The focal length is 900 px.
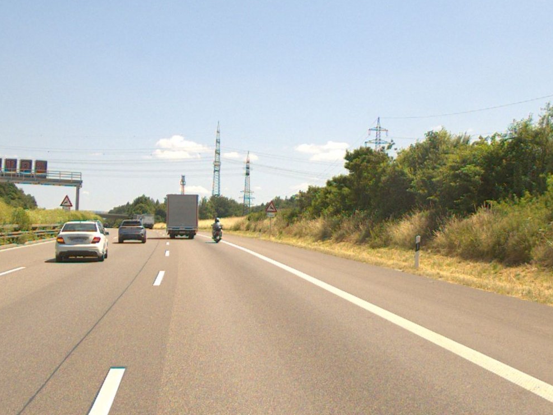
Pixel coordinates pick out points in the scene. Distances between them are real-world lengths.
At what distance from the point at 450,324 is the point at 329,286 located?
7.94 metres

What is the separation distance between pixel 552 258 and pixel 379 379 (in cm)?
1787

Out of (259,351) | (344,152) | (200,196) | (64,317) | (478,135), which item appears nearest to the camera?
(259,351)

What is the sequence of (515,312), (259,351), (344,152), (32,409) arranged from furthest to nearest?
1. (344,152)
2. (515,312)
3. (259,351)
4. (32,409)

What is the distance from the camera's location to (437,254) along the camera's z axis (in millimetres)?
35754

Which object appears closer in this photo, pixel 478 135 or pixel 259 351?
pixel 259 351

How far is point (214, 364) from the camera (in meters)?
9.67

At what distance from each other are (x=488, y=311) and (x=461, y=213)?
22431mm

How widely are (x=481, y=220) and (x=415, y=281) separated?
494 inches

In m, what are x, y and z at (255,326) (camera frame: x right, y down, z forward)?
(-0.30, 1.65, 13.13)

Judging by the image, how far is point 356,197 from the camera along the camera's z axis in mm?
64200

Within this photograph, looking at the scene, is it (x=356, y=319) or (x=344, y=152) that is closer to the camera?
(x=356, y=319)

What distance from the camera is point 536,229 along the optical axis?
28218 millimetres

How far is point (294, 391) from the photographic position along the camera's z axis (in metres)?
8.20

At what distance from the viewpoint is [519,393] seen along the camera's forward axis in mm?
8210

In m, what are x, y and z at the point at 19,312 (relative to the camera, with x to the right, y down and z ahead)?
(-4.32, 1.67, 14.98)

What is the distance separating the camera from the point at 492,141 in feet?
125

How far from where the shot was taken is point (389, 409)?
24.8ft

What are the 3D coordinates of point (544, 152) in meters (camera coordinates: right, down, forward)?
(10.74, -2.10, 36.95)

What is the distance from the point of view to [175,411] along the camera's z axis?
7214mm

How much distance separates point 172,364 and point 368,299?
8.84 metres

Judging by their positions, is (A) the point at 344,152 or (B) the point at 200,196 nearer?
(A) the point at 344,152

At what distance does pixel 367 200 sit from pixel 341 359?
52.6 meters
